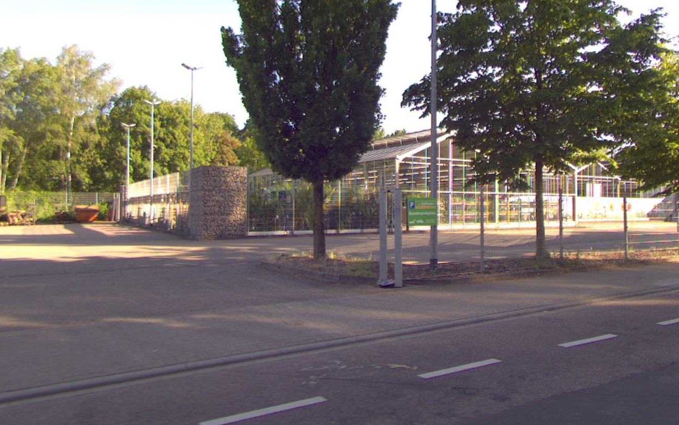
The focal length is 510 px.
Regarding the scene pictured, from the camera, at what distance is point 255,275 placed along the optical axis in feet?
32.0

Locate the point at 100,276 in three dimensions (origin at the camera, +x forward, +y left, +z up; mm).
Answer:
(9643, 4455, -1142)

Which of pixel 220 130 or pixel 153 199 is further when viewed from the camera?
pixel 220 130

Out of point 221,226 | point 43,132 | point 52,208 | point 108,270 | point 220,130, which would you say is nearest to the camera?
point 108,270

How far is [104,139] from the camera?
55.2 m

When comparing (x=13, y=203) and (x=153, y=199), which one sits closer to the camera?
(x=153, y=199)

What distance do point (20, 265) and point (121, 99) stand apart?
47.2 metres

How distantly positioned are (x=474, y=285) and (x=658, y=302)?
8.72ft

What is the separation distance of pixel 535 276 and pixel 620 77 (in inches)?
199

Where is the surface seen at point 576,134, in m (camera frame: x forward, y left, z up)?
(11.33, -5.33, 1.69)

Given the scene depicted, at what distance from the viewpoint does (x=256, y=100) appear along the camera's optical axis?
1188 cm

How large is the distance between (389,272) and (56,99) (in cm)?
5051

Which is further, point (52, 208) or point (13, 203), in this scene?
point (52, 208)

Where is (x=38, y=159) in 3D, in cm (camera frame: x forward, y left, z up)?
(5174, 3037, 519)

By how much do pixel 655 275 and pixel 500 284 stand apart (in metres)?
3.58

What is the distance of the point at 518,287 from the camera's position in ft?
28.0

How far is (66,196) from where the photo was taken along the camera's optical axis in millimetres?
53358

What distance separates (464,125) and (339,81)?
352cm

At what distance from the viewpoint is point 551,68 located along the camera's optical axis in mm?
10390

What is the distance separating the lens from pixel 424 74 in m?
12.3

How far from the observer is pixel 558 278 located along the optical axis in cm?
947

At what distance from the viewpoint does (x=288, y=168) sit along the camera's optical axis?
1251 centimetres

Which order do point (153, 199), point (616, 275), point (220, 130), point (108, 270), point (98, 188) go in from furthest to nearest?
point (220, 130) > point (98, 188) > point (153, 199) > point (108, 270) > point (616, 275)
